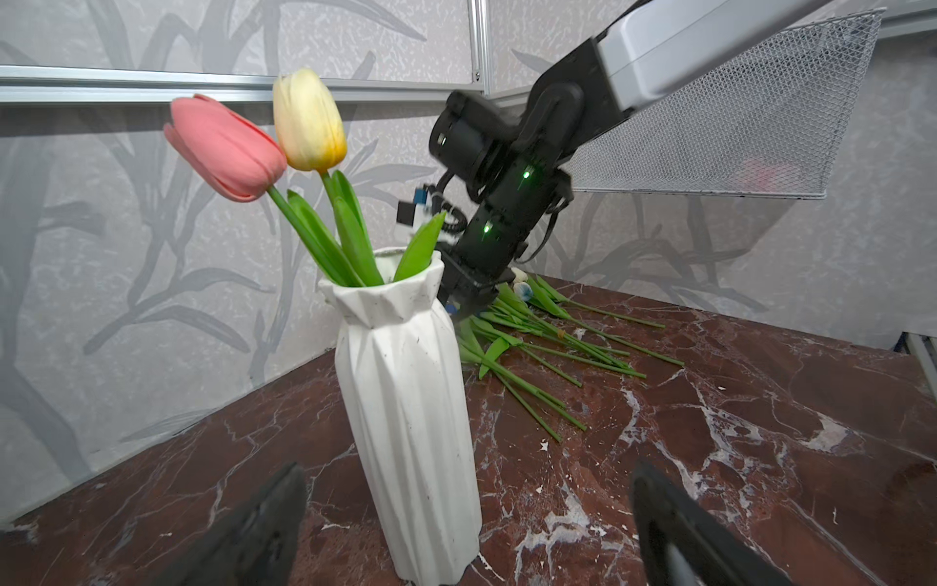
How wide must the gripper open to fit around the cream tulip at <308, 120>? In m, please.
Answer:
about 0.032 metres
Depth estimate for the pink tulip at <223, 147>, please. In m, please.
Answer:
about 0.139 metres
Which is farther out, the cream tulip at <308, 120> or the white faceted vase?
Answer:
the white faceted vase
